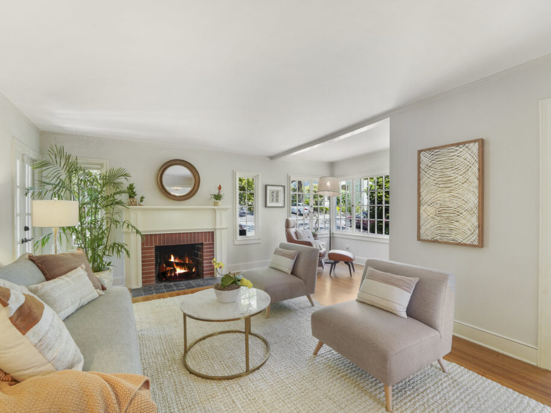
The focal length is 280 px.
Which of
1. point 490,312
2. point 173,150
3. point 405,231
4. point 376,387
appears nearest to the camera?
point 376,387

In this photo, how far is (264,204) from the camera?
596 cm

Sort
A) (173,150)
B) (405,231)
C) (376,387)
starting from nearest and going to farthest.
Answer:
1. (376,387)
2. (405,231)
3. (173,150)

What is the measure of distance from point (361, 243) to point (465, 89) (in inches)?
157

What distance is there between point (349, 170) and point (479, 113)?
3.93 metres

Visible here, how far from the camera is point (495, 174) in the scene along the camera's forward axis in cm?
238

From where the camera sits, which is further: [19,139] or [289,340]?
[19,139]

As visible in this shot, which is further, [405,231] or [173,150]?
[173,150]

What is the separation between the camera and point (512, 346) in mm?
2264

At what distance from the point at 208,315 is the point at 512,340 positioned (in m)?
2.47

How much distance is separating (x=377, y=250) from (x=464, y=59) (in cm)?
416

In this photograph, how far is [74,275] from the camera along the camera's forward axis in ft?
7.35

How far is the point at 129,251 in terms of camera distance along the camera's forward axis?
442 cm

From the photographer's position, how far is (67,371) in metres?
1.06

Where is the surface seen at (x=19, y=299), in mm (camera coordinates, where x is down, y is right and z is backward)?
(372, -1019, -1130)

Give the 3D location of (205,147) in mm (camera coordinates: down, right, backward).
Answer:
(-1068, -1248, -5032)

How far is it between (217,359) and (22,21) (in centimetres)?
264

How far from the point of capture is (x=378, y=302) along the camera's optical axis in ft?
7.18

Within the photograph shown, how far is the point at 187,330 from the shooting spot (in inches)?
111

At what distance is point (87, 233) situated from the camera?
4.22 m

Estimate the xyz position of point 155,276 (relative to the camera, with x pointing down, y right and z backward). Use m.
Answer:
(1.17, -2.00, -4.71)

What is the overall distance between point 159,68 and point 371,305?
8.45 ft
